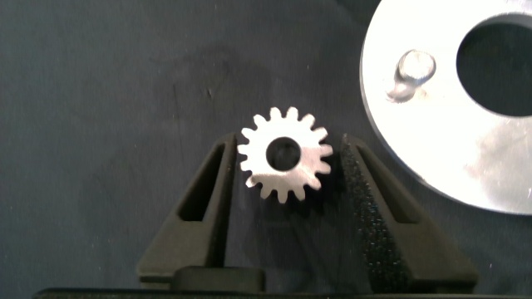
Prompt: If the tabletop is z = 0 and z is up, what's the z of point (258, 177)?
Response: 2.2 cm.

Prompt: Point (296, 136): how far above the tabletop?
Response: 2.1 cm.

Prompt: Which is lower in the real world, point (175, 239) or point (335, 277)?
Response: Point (335, 277).

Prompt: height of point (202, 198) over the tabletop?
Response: 5.5 cm.

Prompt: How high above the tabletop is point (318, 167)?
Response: 2.2 cm.

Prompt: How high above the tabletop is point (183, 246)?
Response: 7.4 cm.

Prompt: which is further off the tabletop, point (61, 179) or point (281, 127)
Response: Point (281, 127).

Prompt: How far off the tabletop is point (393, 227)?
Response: 6.1 cm.

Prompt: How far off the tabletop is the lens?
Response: 14.2 cm.

